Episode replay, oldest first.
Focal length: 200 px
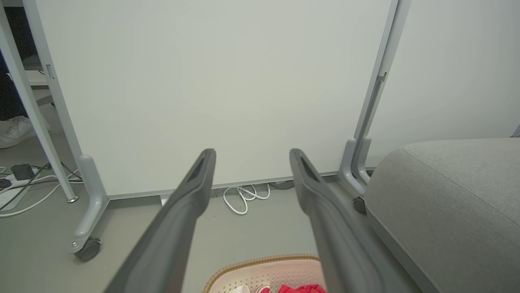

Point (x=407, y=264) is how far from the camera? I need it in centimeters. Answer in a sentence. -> Measured from the camera, point (x=407, y=264) is 50.5 cm away.
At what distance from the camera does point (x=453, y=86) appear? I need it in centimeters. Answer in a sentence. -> The estimated depth of point (x=453, y=86) from the camera is 81.8 cm.
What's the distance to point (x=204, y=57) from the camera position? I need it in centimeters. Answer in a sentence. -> Looking through the camera, point (x=204, y=57) is about 56.0 cm away.
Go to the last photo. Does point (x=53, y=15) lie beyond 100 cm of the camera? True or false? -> False.
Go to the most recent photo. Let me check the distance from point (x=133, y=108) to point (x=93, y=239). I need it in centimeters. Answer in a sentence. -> The estimated distance from point (x=93, y=239) to point (x=133, y=108) is 40.2 cm.
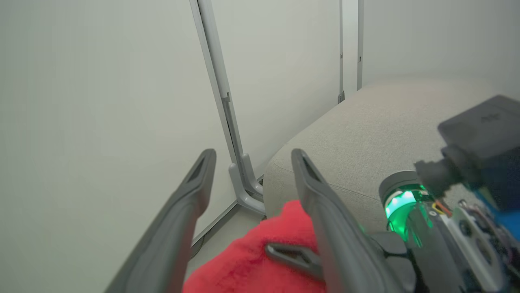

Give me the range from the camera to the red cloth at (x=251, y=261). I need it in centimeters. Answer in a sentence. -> Measured from the camera, the red cloth at (x=251, y=261) is 11.8 cm away.
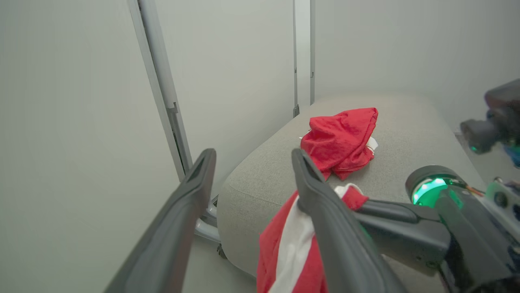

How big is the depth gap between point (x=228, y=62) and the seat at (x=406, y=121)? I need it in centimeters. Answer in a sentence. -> Compared with the seat at (x=406, y=121), point (x=228, y=62) is farther from the lens by 19.8 cm.
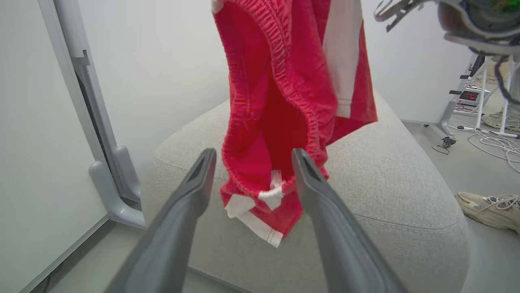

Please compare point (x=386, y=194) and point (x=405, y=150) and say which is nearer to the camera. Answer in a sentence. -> Looking at point (x=386, y=194) and point (x=405, y=150), the camera sits closer to point (x=386, y=194).
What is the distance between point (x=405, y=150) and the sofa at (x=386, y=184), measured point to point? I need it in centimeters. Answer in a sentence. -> The 3D distance between point (x=405, y=150) and the sofa at (x=386, y=184) comes to 11.8 cm.
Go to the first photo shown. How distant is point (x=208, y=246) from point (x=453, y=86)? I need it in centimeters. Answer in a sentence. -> The real-world distance between point (x=453, y=86) and point (x=208, y=246) is approximately 115.6 cm.
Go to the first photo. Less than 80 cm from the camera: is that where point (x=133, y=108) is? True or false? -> True.
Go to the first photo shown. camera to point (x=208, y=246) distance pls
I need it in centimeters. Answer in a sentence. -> The camera is separated from point (x=208, y=246) by 61.8 cm.
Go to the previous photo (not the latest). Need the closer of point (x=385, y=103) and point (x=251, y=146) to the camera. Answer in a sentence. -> Comparing point (x=385, y=103) and point (x=251, y=146), the smaller distance from the camera belongs to point (x=385, y=103).
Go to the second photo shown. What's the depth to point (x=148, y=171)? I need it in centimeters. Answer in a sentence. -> Point (x=148, y=171) has a depth from the camera of 53.8 cm.
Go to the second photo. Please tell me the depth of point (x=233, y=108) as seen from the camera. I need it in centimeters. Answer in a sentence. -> Point (x=233, y=108) is at a depth of 74.3 cm.
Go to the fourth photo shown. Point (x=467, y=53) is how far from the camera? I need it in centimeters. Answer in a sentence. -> The range from the camera to point (x=467, y=53) is 102.0 cm.
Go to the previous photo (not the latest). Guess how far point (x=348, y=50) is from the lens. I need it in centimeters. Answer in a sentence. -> Point (x=348, y=50) appears at a camera distance of 117.9 cm.
